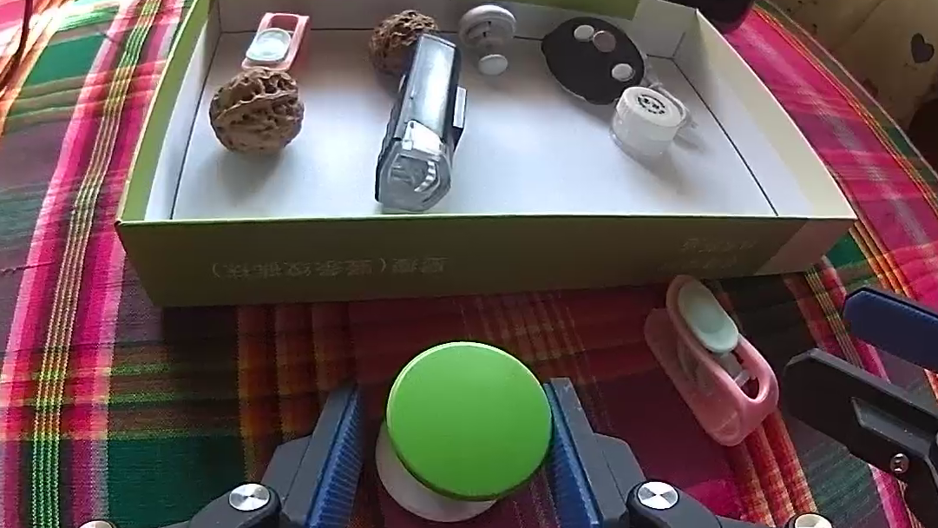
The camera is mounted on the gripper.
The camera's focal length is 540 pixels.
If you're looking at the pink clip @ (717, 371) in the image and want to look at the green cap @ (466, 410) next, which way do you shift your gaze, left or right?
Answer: left
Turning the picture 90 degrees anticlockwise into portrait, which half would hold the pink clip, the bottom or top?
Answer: top
